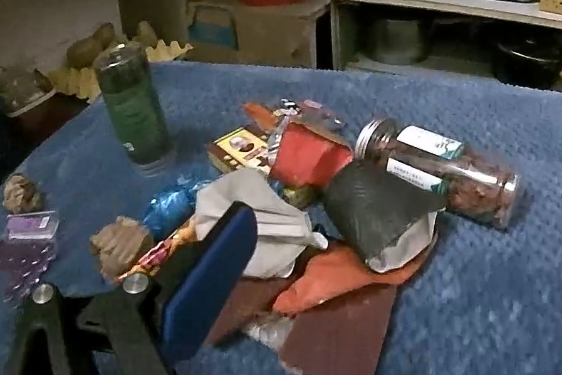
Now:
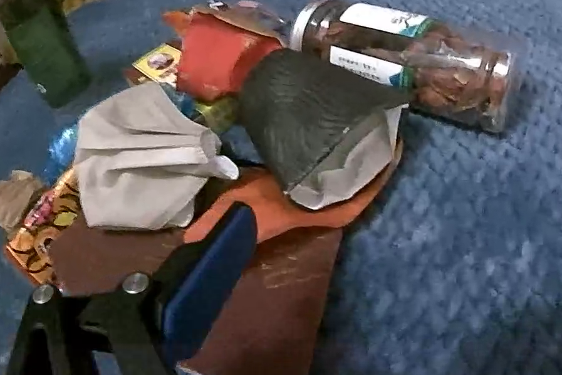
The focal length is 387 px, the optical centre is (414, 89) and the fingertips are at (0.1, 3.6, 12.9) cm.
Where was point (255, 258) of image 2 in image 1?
[342, 300]
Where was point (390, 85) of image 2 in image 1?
[431, 191]
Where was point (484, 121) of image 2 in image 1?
[495, 221]
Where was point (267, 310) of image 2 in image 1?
[349, 334]
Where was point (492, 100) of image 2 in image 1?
[502, 207]
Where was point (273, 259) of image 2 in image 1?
[354, 302]
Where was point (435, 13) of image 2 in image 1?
[462, 129]
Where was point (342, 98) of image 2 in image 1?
[402, 202]
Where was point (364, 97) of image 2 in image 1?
[417, 202]
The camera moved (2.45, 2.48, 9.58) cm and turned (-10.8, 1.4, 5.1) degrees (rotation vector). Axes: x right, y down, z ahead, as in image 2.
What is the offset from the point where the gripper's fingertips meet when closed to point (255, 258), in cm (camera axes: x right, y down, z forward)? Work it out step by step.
Same point in image 1: (342, 300)
Lens distortion: too large to triangulate
Estimated depth ≈ 13.9 cm
Right of the camera ≈ -6.6 cm
Down from the camera ≈ 7.0 cm
From the fingertips = (right, down, depth) − fingertips = (-6.6, 7.0, 13.9) − (0.1, 3.6, 12.9) = (-6.7, 3.4, 1.0) cm
Between the fingers? no
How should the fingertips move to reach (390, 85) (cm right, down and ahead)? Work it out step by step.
Same point in image 1: (431, 191)
Lens distortion: small
With the camera's turn undone = (431, 191) rotated by (10.8, -1.4, -5.1) degrees = (427, 114)
Parallax in x = 427 − 390 = 37 px
Pixels from centre = 427 − 414 = 13 px
Depth = (focal length × move right − pixels from centre × move ahead) ÷ parallax = (387 × 2.45 − 13 × 9.58) ÷ 37 = (948.15 − 124.54) ÷ 37 = 823.61 ÷ 37 = 22.3 cm
Right of the camera = (x − centre x) × depth ÷ focal length = (390 − 414) × 22.3 ÷ 387 = -1.4 cm
Down from the camera = (y − centre y) × depth ÷ focal length = (85 − 89) × 22.3 ÷ 387 = -0.2 cm
From the fingertips = (right, down, depth) − fingertips = (-1.4, -0.2, 22.3) − (0.1, 3.6, 12.9) = (-1.5, -3.8, 9.4) cm
Between the fingers? no
